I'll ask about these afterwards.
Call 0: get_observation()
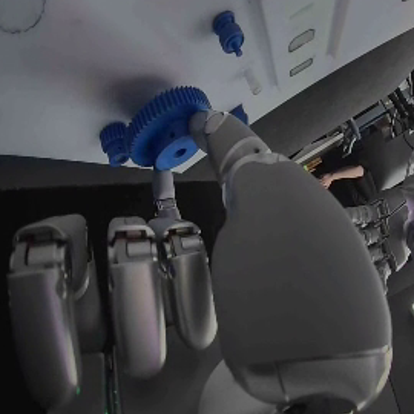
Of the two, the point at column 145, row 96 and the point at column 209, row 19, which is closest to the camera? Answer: The point at column 209, row 19.
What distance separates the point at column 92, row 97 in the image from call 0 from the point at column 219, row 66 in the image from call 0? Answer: About 0.088 metres.
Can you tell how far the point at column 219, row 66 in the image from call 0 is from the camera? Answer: About 0.135 metres.
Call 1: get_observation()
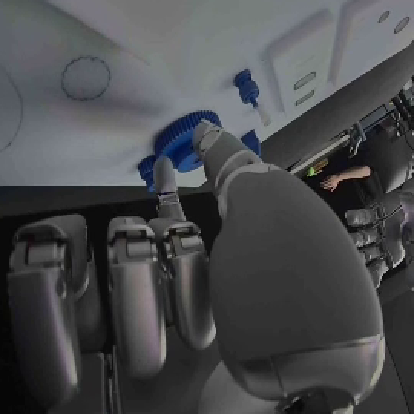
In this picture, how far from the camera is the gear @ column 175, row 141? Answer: About 0.150 metres.
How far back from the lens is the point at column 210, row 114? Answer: About 0.155 metres.
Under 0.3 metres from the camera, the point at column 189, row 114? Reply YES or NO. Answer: YES.
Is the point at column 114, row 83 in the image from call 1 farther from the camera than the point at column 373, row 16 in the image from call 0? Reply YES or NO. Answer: NO.
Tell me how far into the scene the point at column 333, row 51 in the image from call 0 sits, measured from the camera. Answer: About 0.155 metres.
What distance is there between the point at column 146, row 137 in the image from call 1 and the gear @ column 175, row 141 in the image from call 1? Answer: About 0.022 metres.
